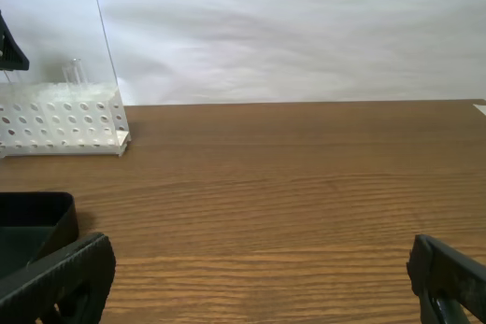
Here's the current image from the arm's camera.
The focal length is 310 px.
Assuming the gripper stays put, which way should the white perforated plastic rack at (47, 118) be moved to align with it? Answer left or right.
right
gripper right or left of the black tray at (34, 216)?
right
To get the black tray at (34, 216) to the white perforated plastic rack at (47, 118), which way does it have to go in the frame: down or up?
up
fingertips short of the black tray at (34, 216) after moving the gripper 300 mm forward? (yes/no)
No
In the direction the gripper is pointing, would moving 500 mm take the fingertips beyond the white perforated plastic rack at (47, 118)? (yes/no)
Yes
